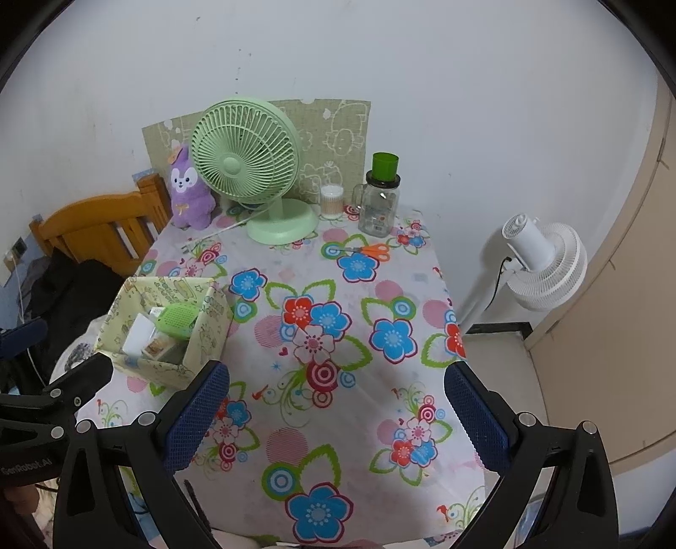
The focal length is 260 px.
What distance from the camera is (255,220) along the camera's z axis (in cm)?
58.3

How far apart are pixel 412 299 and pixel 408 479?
12.25 inches

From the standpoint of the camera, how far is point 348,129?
0.519 metres

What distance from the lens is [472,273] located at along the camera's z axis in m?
0.869

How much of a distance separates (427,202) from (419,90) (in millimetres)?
315

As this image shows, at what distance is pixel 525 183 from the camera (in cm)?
57.4

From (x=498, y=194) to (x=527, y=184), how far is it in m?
0.111

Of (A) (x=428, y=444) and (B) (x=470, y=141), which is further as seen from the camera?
(B) (x=470, y=141)

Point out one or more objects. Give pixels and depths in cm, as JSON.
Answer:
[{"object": "white floor fan", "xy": [545, 266], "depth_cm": 54.1}]

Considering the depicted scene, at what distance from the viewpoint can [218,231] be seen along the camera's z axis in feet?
1.931

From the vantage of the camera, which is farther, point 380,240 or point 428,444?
point 380,240

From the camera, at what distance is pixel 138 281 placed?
360 mm

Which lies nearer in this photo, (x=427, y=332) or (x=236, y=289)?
(x=427, y=332)

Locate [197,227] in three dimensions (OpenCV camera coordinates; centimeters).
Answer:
(-35.6, -15.9, 59.2)

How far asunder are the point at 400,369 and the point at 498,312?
1044 mm

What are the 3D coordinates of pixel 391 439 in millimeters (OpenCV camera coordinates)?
(75, 206, 309)

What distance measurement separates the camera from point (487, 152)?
527 millimetres

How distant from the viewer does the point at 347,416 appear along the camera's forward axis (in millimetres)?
332
